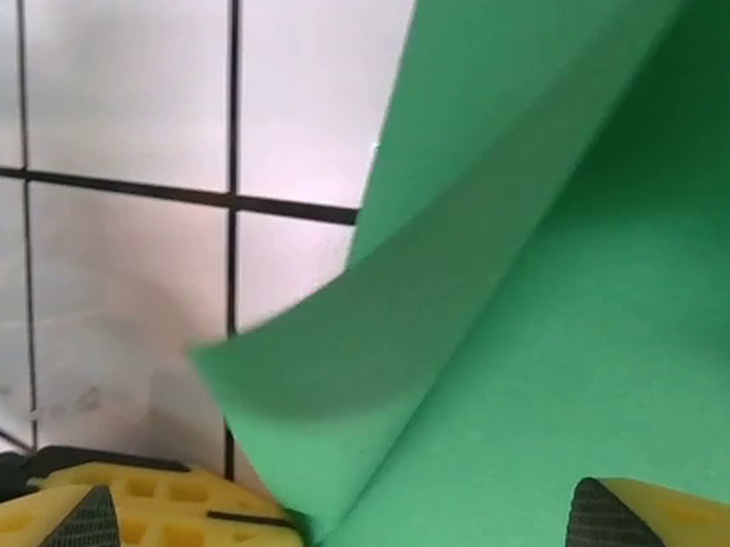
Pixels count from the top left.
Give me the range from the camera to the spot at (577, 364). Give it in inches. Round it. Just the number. 5
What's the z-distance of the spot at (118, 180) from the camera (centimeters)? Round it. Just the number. 21
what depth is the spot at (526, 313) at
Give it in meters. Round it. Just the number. 0.14
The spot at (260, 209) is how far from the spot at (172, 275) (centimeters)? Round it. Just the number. 4
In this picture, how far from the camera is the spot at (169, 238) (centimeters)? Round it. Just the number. 20
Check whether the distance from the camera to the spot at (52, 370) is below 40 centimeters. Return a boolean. True
